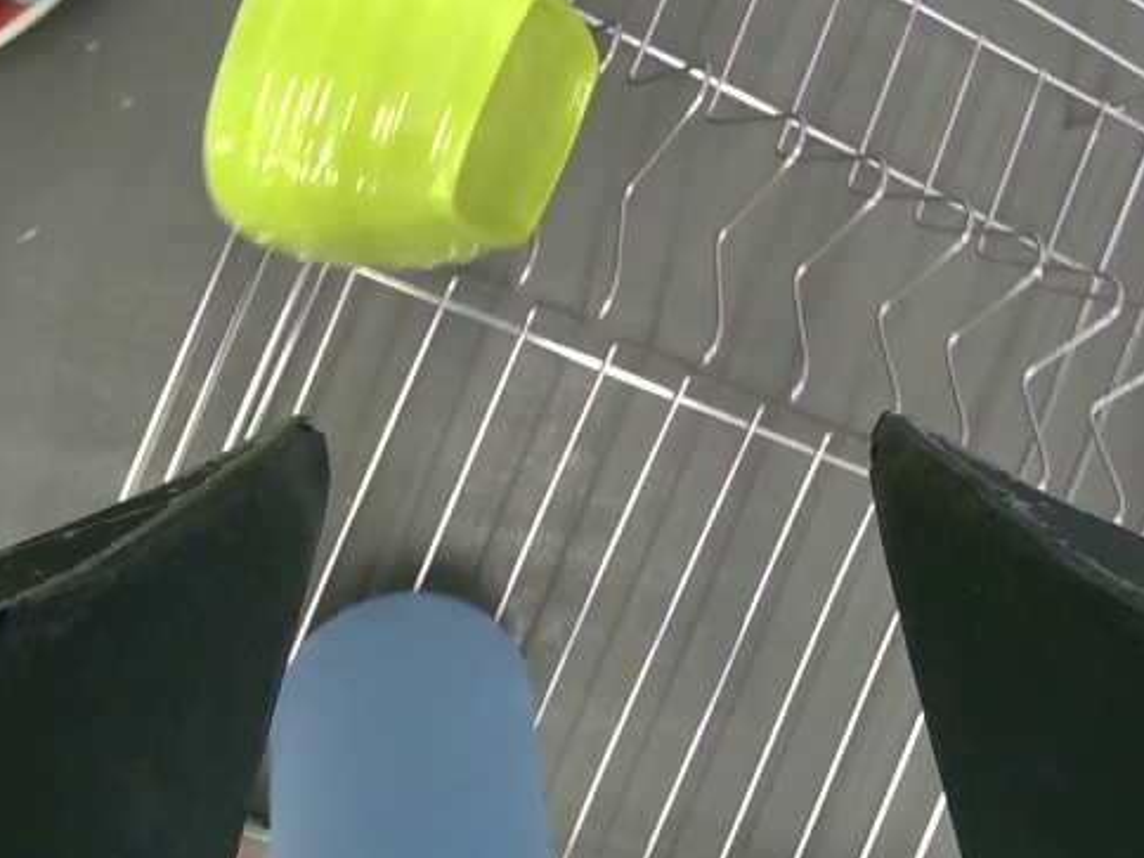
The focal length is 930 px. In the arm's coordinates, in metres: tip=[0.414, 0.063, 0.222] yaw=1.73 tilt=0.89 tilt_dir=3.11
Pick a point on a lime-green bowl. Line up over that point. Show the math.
Lime-green bowl: pixel (403, 88)
Going straight down, the gripper lands at: (479, 358)
Error right in the picture ≈ -0.030 m
Error up in the picture ≈ 0.065 m
Picture right, in the arm's axes = (cos(yaw), sin(yaw)) = (cos(1.73), sin(1.73)) = (-0.159, 0.987)
Picture up, in the arm's axes = (-sin(yaw), cos(yaw)) = (-0.987, -0.159)
Move = error right × picture right + error up × picture up = -0.030 × (-0.159, 0.987) + 0.065 × (-0.987, -0.159) = (-0.059, -0.040) m
Goal = tip + move = (0.414, 0.063) + (-0.059, -0.040) = (0.355, 0.023) m
Distance to move = √((-0.059)² + (-0.040)²) = 0.071 m
Already lined up (within 0.02 m)? 0.071 ≥ 0.02, so no
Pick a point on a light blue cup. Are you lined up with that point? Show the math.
Light blue cup: pixel (403, 743)
Going straight down, the gripper lands at: (479, 358)
Error right in the picture ≈ -0.028 m
Error up in the picture ≈ -0.095 m
Picture right, in the arm's axes = (cos(yaw), sin(yaw)) = (cos(1.73), sin(1.73)) = (-0.159, 0.987)
Picture up, in the arm's axes = (-sin(yaw), cos(yaw)) = (-0.987, -0.159)
Move = error right × picture right + error up × picture up = -0.028 × (-0.159, 0.987) + (-0.095) × (-0.987, -0.159) = (0.098, -0.013) m
Goal = tip + move = (0.414, 0.063) + (0.098, -0.013) = (0.512, 0.050) m
Distance to move = √(0.098² + (-0.013)²) = 0.099 m
Lined up (within 0.02 m)? 0.099 ≥ 0.02, so no
